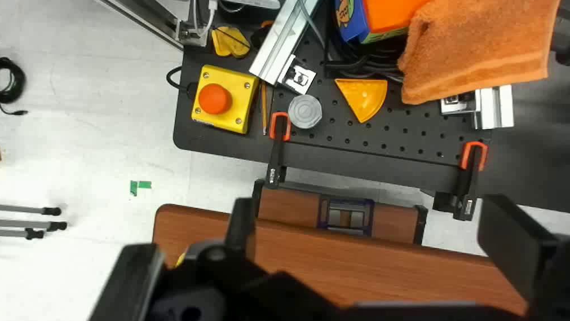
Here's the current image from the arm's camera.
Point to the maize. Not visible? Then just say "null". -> null
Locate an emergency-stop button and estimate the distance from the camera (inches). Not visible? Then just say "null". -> (214,99), 20.0 in
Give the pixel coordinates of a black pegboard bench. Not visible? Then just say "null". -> (543,161)
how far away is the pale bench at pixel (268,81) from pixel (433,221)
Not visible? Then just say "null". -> null
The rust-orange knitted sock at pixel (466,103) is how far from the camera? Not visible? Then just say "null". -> null
